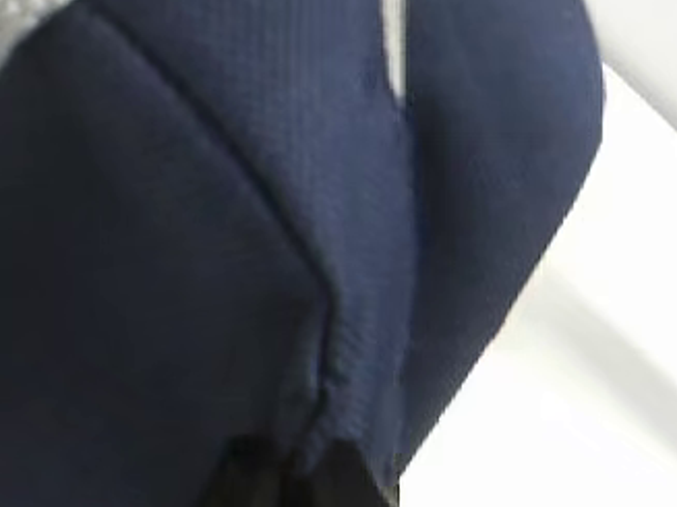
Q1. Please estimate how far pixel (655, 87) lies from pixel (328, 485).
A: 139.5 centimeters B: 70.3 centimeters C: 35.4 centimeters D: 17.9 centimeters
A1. B

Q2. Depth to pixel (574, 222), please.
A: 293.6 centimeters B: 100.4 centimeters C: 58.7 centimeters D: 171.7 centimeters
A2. C

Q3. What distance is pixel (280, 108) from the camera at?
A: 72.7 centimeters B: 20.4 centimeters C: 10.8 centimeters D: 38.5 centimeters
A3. C

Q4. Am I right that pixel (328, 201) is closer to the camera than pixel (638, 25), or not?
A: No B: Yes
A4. B

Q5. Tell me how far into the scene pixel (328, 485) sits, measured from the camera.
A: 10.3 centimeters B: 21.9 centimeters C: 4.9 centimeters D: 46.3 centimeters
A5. A

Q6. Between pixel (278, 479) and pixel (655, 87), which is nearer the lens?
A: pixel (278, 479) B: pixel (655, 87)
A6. A

